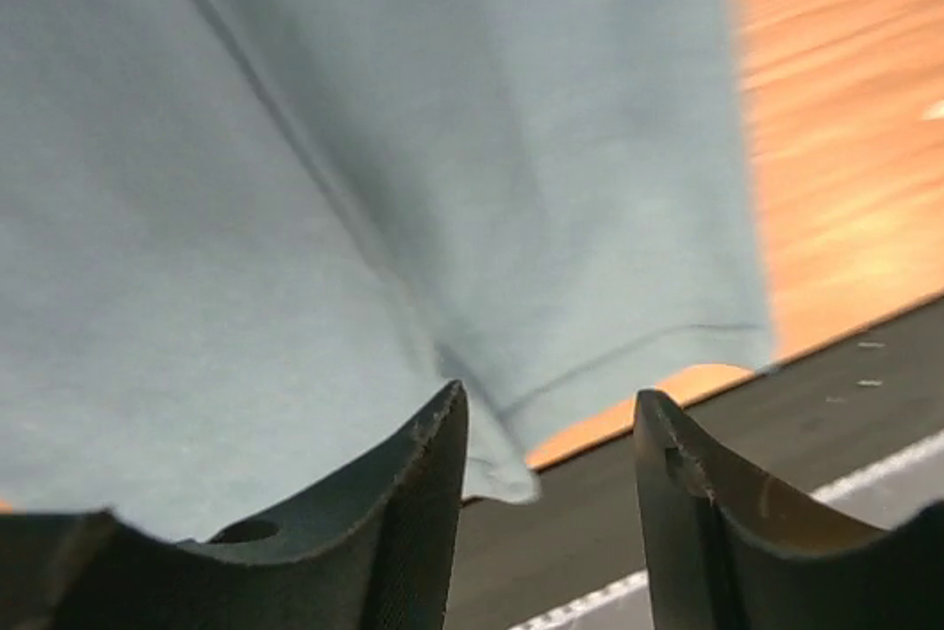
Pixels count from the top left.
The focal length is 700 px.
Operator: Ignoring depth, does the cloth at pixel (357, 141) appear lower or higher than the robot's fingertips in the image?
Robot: higher
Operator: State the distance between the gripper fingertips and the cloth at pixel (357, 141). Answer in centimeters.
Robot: 8 cm
